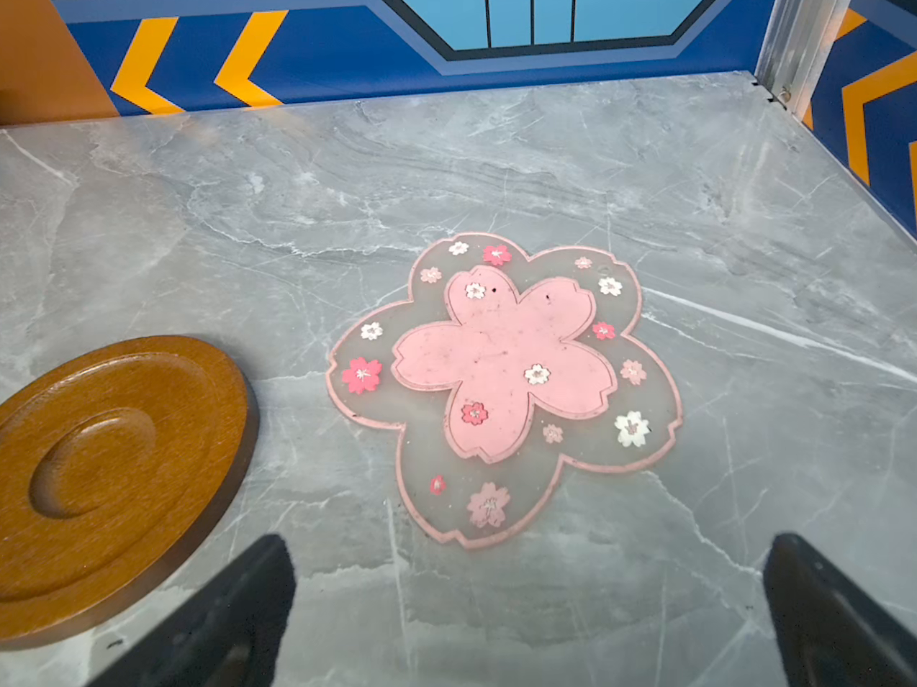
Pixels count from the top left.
[INFO] the wooden disc at (90, 482) horizontal side vs hand: Left
[INFO] fingertips → the pink-flower coaster at (507, 371): 12.5 centimetres
[INFO] jaw tips to the wooden disc at (90, 482) forward along the tool axis: 7.1 centimetres
